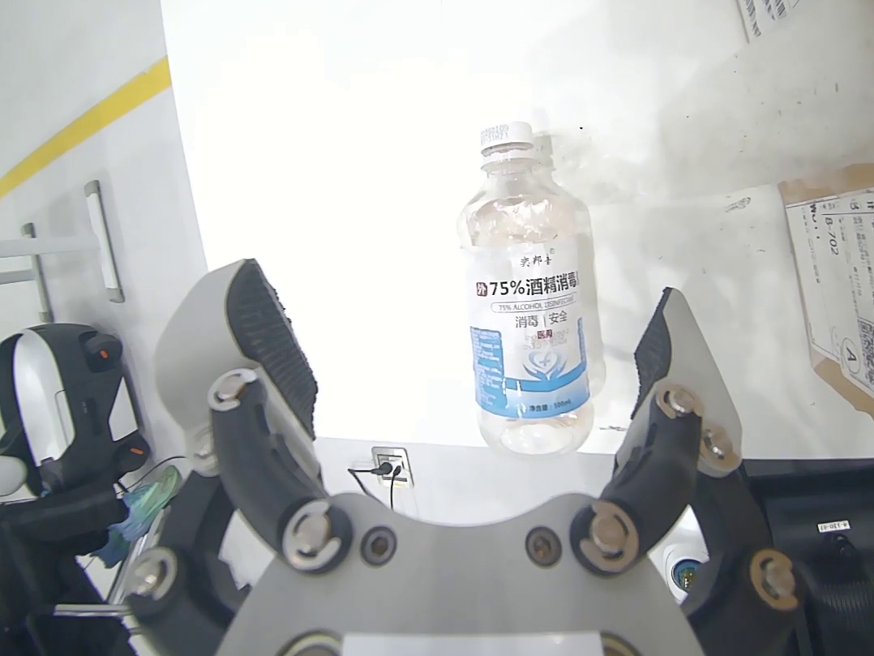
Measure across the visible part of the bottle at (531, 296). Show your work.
Real size ≈ 17.4 cm
Opposite edges: (514, 122), (547, 454)
Apparent size = √((547 − 514)² + (454 − 122)²) = 334 px
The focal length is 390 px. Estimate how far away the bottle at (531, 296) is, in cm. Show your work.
Distance from the camera = focal length × real size ÷ apparent size = 390 × 17.4 ÷ 334 = 20.3 cm
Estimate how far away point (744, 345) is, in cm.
21.2
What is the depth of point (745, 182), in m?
0.201
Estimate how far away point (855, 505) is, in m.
0.495
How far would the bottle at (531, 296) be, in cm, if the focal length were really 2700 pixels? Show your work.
Distance from the camera = focal length × real size ÷ apparent size = 2700 × 17.4 ÷ 334 = 140.7 cm
